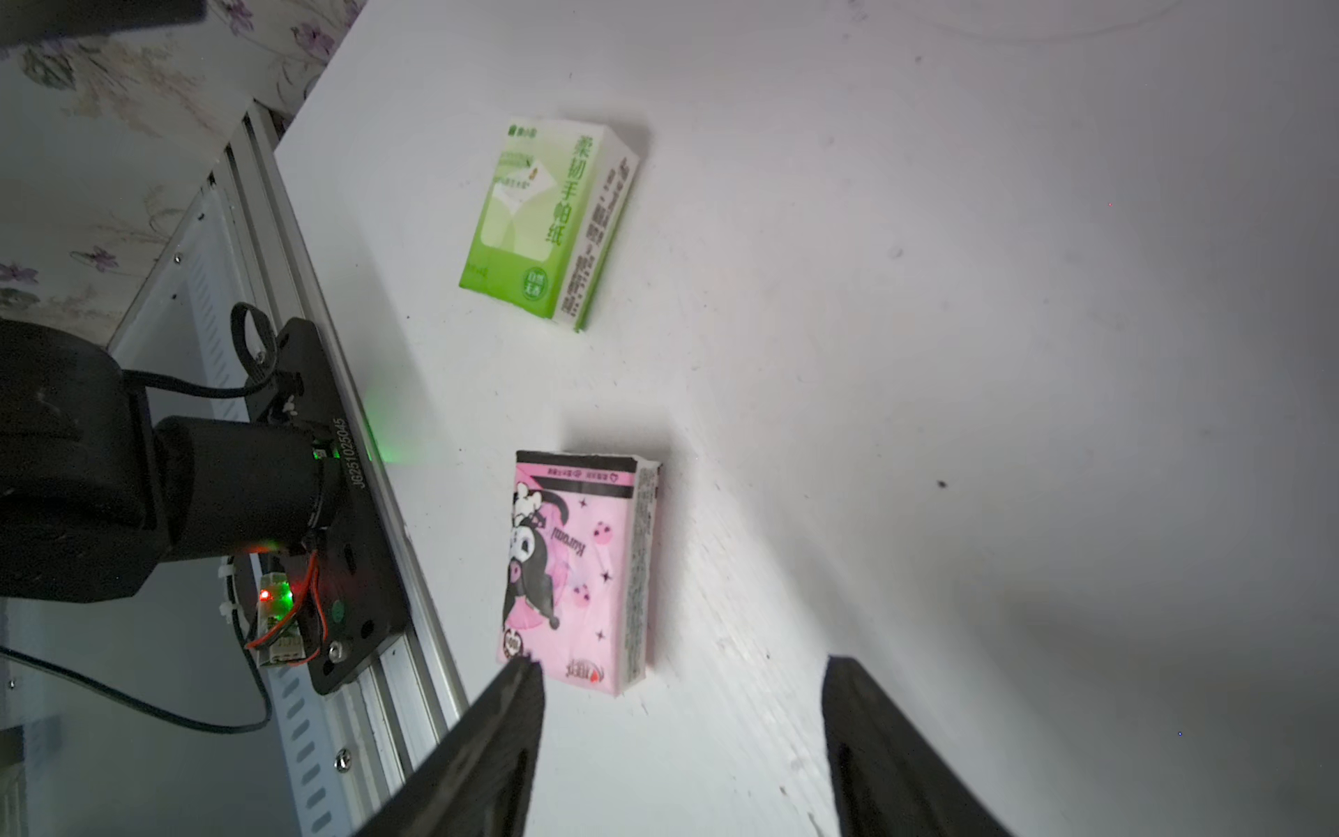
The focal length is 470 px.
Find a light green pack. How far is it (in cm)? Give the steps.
Pixel: (542, 218)
Opposite edges: (487, 191), (613, 236)
Size in the image = √((613 - 487)² + (236 - 191)²) = 134 px
Actual size ≈ 5.4 cm
Depth = focal length · actual size / size in the image = 470 · 5.4 / 134 = 18.9 cm
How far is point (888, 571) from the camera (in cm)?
14.2
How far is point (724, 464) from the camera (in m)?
0.167
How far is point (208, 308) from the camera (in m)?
0.349
